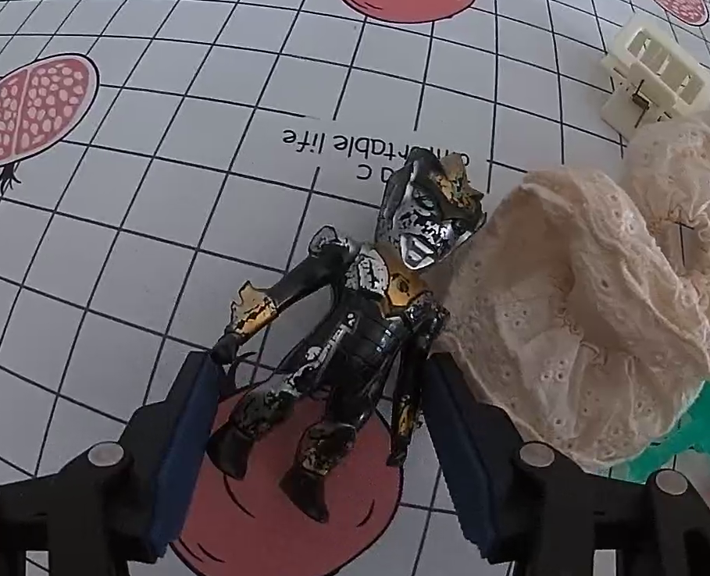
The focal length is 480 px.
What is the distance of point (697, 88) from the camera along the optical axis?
0.498 ft

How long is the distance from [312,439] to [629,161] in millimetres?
122

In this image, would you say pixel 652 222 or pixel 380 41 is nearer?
pixel 652 222

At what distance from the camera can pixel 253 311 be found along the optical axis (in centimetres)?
11.3

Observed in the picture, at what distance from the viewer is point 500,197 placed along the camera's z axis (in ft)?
0.52

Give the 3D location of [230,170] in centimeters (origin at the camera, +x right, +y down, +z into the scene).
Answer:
(-4.1, -3.9, 15.3)

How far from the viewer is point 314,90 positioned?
166mm

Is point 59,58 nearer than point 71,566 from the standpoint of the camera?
No

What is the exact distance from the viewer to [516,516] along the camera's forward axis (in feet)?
0.23

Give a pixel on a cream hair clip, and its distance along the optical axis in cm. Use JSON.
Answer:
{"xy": [658, 80], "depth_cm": 15.3}

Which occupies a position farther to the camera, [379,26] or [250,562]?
[379,26]

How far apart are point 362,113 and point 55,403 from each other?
0.14 metres

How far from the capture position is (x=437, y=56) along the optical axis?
6.96 inches

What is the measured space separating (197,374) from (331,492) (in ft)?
0.17

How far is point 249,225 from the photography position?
14.8 cm

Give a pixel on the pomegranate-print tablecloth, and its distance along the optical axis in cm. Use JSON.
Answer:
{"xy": [162, 18], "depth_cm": 17.6}

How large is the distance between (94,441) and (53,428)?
15 mm

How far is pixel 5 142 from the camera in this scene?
0.496ft

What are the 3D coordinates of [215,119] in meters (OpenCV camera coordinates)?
(-0.050, -0.060, 0.160)
